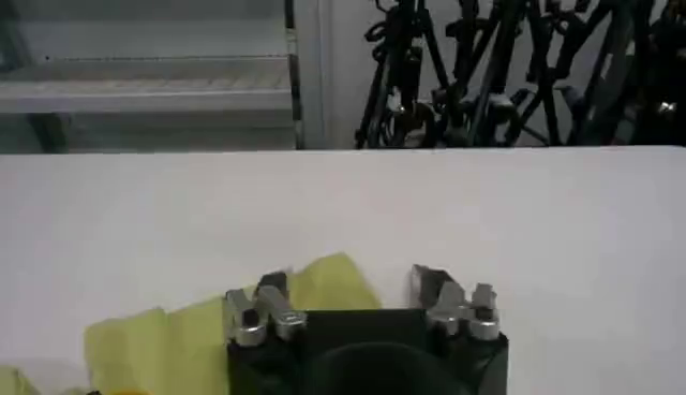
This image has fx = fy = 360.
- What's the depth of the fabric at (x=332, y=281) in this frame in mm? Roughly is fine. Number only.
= 228
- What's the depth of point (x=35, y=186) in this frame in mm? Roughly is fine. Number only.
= 335
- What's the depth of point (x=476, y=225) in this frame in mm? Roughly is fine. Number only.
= 273
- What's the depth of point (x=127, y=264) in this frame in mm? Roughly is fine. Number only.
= 244
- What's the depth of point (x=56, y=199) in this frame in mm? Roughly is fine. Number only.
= 317
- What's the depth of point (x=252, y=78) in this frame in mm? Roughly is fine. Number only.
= 901
